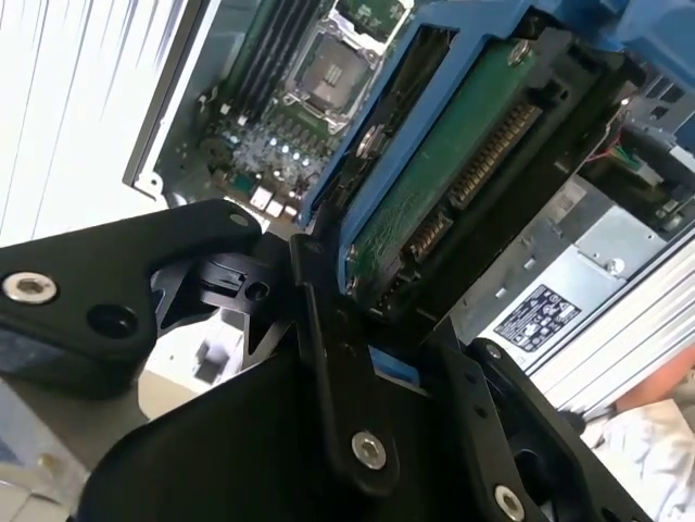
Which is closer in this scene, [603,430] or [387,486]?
[387,486]

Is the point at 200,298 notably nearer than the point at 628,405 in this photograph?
Yes

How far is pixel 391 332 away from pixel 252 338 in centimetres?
3.6

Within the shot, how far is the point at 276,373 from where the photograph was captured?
8.2 cm

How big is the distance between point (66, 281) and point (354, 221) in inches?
3.13

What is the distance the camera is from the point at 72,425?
0.060m

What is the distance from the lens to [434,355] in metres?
0.106

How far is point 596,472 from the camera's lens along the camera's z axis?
8.9 centimetres

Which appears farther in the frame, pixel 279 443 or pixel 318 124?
pixel 318 124

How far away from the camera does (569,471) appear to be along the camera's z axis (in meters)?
0.088

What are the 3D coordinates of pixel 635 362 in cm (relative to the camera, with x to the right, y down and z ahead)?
(41.6, 14.9, 60.9)

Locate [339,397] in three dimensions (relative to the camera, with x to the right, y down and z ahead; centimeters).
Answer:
(-0.1, 2.3, 7.3)

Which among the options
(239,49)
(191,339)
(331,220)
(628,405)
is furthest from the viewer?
(628,405)

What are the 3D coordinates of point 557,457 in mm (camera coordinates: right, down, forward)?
(46, 43, 92)

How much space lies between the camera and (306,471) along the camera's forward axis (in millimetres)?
67

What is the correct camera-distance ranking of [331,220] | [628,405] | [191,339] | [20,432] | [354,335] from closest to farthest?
[20,432]
[354,335]
[331,220]
[191,339]
[628,405]

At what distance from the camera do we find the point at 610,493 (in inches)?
3.35

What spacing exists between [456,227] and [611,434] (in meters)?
0.956

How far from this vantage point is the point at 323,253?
0.117 meters

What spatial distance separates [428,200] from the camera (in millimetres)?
101

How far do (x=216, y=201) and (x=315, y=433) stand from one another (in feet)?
0.217

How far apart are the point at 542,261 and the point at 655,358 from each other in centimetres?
36.8

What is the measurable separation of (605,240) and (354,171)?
0.293 metres
